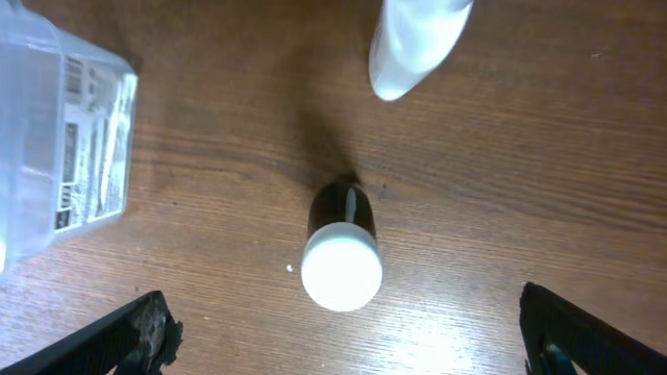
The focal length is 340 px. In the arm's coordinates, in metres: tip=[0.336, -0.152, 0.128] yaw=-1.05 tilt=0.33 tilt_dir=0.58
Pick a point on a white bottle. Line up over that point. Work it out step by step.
White bottle: pixel (420, 24)
Where the gripper would land: (331, 278)
Gap right in the picture ≈ 0.031 m
Gap up in the picture ≈ 0.090 m
Picture right, in the arm's axes = (cos(yaw), sin(yaw)) = (cos(-1.05), sin(-1.05)) = (0.498, -0.867)
Picture up, in the arm's axes = (-sin(yaw), cos(yaw)) = (0.867, 0.498)
Move = gap right * picture right + gap up * picture up = 0.031 * (0.498, -0.867) + 0.090 * (0.867, 0.498) = (0.093, 0.018) m
New position = tip + move = (0.336, -0.152) + (0.093, 0.018) = (0.429, -0.134) m
Length of the move = sqrt(0.093^2 + 0.018^2) = 0.095 m
Already lined up (within 0.02 m)? 0.095 >= 0.02, so no
